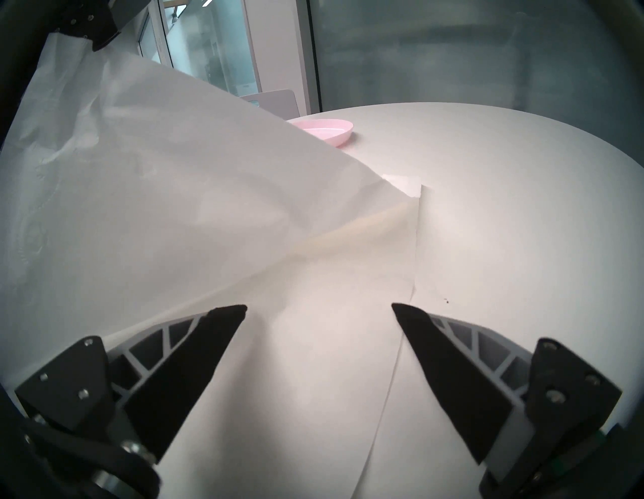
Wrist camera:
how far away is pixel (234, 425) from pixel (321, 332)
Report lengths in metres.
The direct distance between pixel (321, 332) and pixel (234, 425) works out to 0.059 m.
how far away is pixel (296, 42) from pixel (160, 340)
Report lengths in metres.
The direct distance between pixel (160, 340) and pixel (296, 42) works out to 1.394 m.
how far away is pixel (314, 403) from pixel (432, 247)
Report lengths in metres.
The direct distance between pixel (432, 247) and pixel (314, 403) works out to 0.129 m.
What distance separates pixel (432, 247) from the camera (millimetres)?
In camera coordinates, pixel (432, 247) has a depth of 173 mm.
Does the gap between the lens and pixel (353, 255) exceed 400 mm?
No.
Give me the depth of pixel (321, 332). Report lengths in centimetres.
Pixel (321, 332) sits 12.9 cm from the camera.
